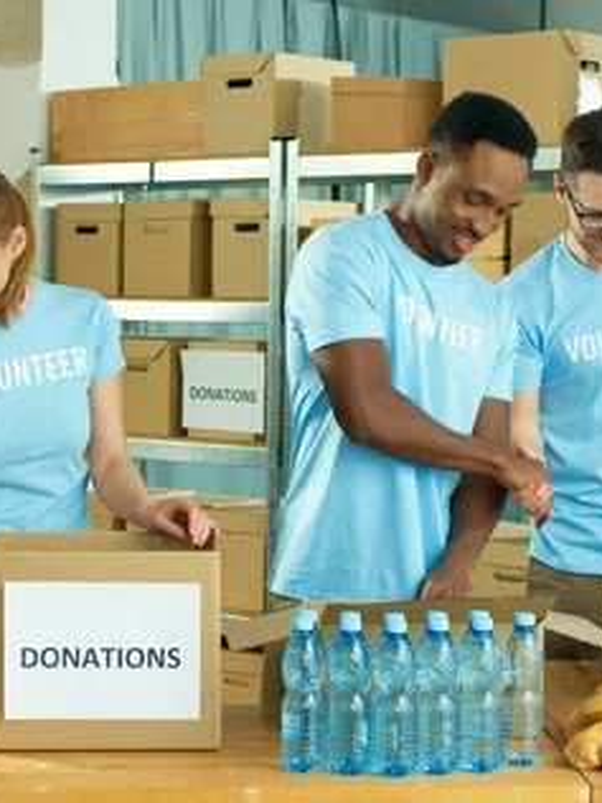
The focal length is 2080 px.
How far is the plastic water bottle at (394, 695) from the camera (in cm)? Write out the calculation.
Opposite edges: (394, 611), (393, 777)
Physical size ~ 21.8 cm
Size in the image = sqrt((394 - 393)**2 + (777 - 611)**2) = 166 px
Distance from the camera = focal length * physical size / size in the image = 2080 * 21.8 / 166 = 273.2 cm
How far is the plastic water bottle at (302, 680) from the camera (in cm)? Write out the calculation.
Opposite edges: (304, 607), (302, 773)
Physical size ~ 22.1 cm
Size in the image = sqrt((304 - 302)**2 + (773 - 607)**2) = 166 px
Distance from the camera = focal length * physical size / size in the image = 2080 * 22.1 / 166 = 276.9 cm
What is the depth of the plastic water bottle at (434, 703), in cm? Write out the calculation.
Opposite edges: (436, 610), (436, 775)
Physical size ~ 21.8 cm
Size in the image = 775 - 610 = 165 px
Distance from the camera = focal length * physical size / size in the image = 2080 * 21.8 / 165 = 274.8 cm
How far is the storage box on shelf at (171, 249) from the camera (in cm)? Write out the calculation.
Opposite edges: (166, 199), (166, 299)
Physical size ~ 29.1 cm
Size in the image = 299 - 199 = 100 px
Distance from the camera = focal length * physical size / size in the image = 2080 * 29.1 / 100 = 605.3 cm
